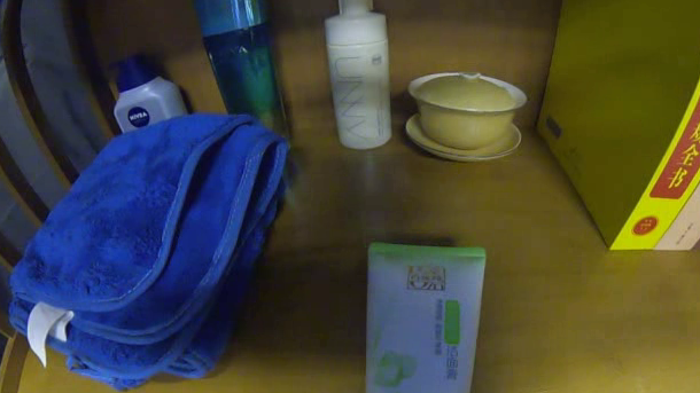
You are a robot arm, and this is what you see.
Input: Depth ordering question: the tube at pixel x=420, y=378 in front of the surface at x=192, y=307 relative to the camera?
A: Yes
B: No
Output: A
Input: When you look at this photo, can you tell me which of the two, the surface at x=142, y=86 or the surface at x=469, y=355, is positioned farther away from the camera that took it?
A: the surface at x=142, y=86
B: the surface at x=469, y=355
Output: A
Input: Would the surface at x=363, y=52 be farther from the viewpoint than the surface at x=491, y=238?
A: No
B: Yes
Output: B
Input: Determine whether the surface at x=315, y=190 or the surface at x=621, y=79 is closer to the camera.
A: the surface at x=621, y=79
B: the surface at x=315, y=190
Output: A
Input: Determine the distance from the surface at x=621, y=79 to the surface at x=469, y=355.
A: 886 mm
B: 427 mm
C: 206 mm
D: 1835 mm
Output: C
